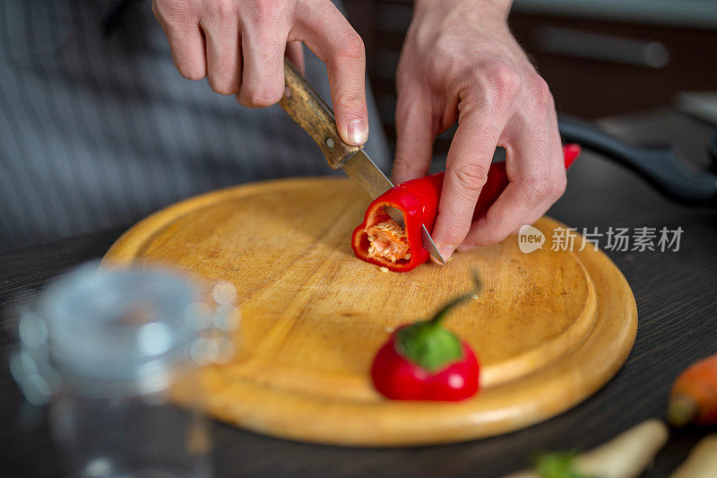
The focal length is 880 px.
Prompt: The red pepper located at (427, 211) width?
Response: 42 mm

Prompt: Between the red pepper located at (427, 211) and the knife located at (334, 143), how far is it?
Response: 63 mm

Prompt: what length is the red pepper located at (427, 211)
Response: 134 mm

